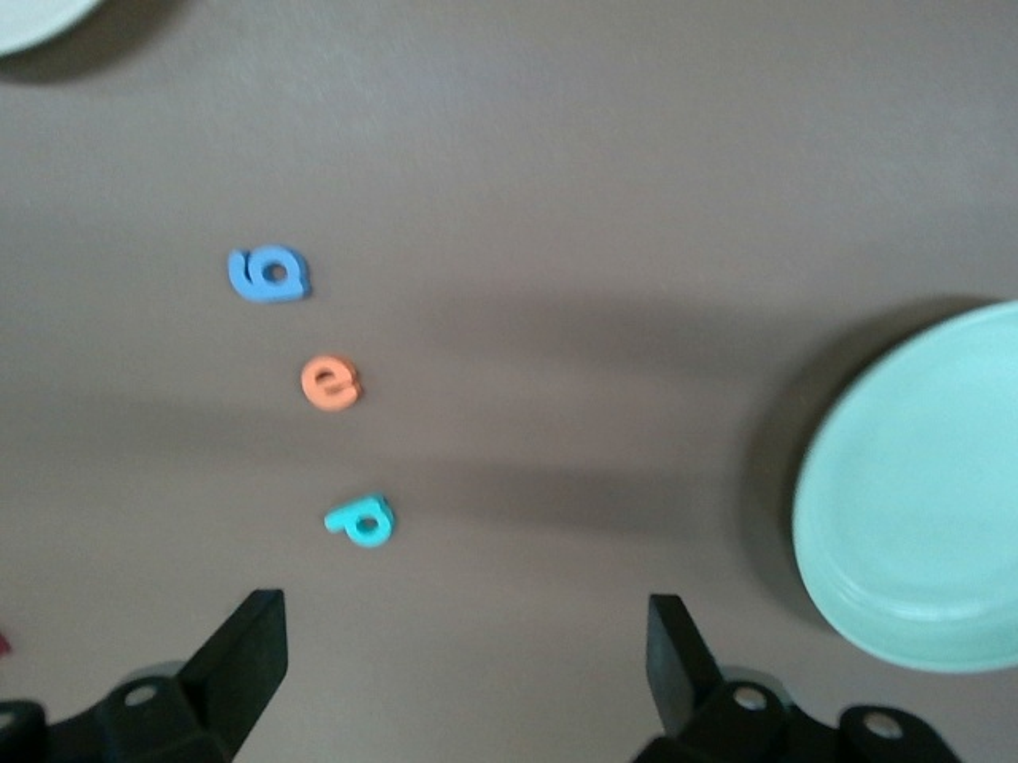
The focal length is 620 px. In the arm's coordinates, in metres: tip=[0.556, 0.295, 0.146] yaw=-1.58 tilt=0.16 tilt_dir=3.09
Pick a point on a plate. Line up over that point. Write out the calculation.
Plate: at (907, 488)
Going straight down, the gripper lands at: (490, 420)
Gap right in the image ≈ 0.213 m
Gap up in the image ≈ -0.037 m
Image right, in the arm's axes = (cos(yaw), sin(yaw)) = (cos(-1.58), sin(-1.58)) = (-0.009, -1.000)
Image up, in the arm's axes = (-sin(yaw), cos(yaw)) = (1.000, -0.009)
Move = gap right * image right + gap up * image up = 0.213 * (-0.009, -1.000) + (-0.037) * (1.000, -0.009) = (-0.039, -0.213) m
New position = tip + move = (0.556, 0.295) + (-0.039, -0.213) = (0.517, 0.082) m
Length of the move = sqrt((-0.039)^2 + (-0.213)^2) = 0.217 m
Lined up already (within 0.02 m)? 0.217 >= 0.02, so no
